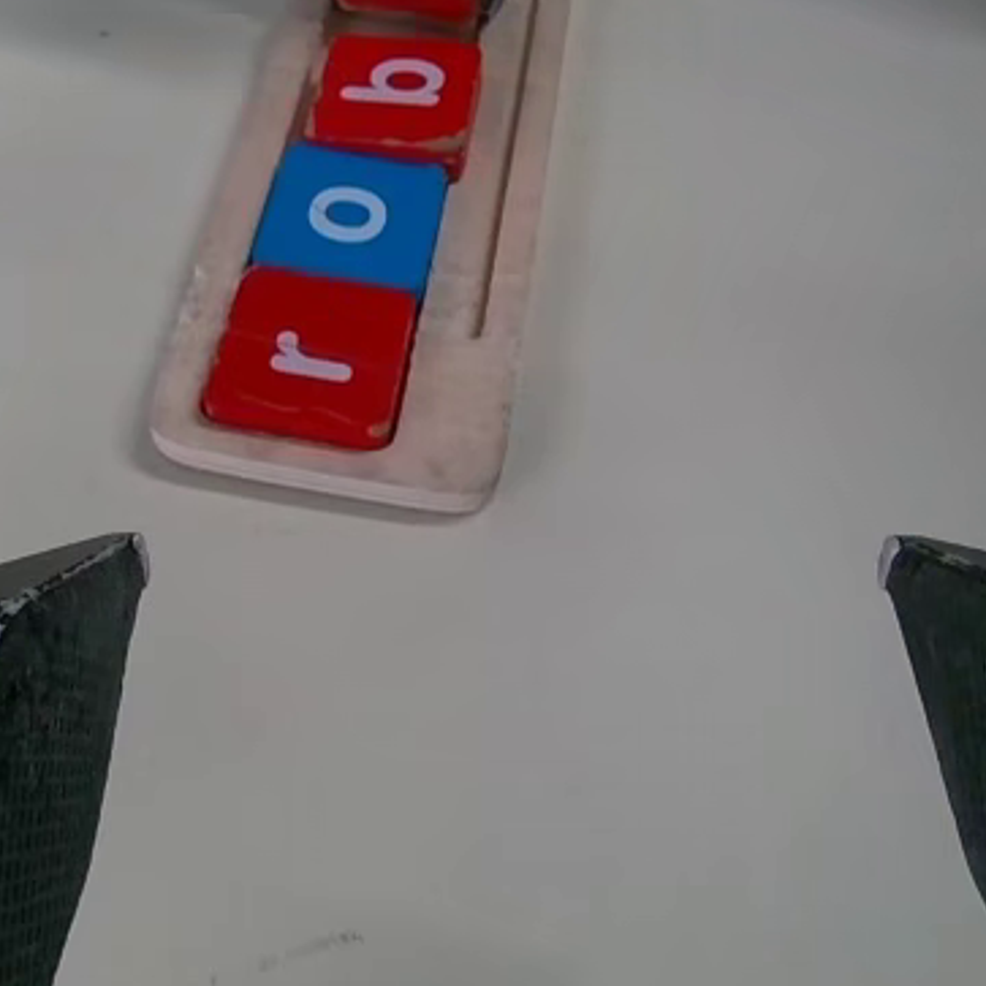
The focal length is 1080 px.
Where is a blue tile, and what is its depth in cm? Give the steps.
Location: (346, 215)
Edges: (270, 201), (436, 232)
Apparent size = √((436 - 270)² + (232 - 201)²) = 169 px
Real size ≈ 3.0 cm
Depth = focal length × real size / apparent size = 1080 × 3.0 / 169 = 19.2 cm
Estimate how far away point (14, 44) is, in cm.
21.0
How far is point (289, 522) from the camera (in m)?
0.169
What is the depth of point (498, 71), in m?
0.219
